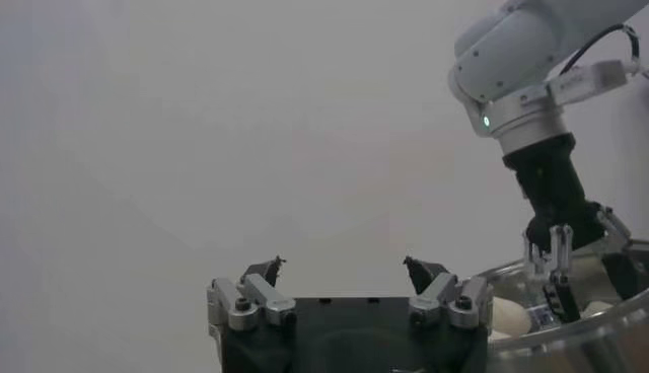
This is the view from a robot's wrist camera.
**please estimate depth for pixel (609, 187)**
32.4 inches.

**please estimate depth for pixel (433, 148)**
29.4 inches.

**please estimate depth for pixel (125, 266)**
24.1 inches.

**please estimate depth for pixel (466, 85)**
13.5 inches.

